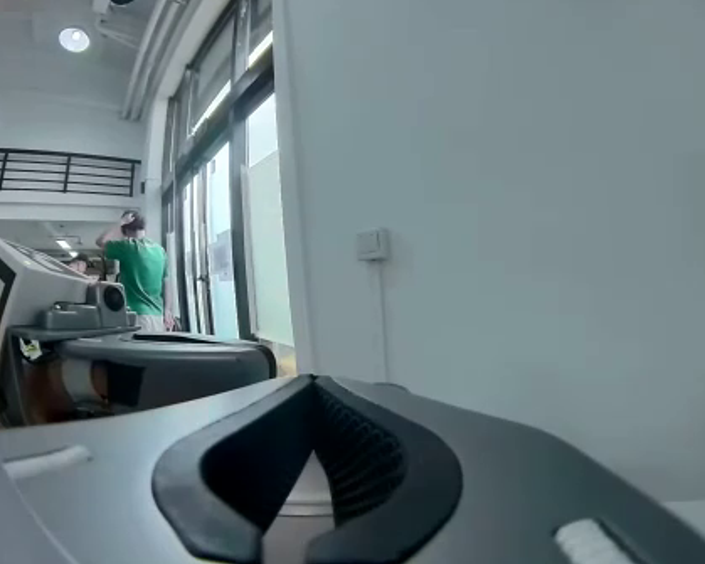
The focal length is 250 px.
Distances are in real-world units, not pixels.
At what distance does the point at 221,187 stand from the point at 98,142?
3997 millimetres

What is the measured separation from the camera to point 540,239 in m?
0.468

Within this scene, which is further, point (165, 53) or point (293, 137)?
point (165, 53)

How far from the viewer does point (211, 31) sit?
210.1cm

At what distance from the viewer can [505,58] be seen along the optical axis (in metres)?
0.423

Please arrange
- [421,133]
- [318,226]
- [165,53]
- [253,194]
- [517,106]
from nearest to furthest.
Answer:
[517,106], [421,133], [318,226], [253,194], [165,53]

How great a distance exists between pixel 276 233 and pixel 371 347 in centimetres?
109.5

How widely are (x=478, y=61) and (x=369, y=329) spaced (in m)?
0.770

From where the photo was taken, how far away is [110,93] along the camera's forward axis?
2.699 meters

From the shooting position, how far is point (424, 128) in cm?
57.8

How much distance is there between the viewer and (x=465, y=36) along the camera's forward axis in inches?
18.01

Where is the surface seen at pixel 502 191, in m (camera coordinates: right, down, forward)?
(0.331, -0.188, 0.500)

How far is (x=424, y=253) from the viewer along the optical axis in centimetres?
62.8

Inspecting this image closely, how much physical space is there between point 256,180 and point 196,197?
1193 mm

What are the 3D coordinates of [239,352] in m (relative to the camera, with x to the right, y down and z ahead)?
(-0.052, 0.034, 0.110)

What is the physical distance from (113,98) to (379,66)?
583.6cm

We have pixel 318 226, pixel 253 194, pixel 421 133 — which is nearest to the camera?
pixel 421 133

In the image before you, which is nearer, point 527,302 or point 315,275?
point 527,302

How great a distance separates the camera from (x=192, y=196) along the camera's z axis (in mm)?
2359

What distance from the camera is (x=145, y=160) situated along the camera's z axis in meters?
3.071

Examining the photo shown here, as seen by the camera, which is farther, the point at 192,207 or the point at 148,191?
the point at 148,191

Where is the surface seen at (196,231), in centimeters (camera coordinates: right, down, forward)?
(-165.3, -51.1, 233.2)

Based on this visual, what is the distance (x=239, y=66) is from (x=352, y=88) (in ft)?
6.101
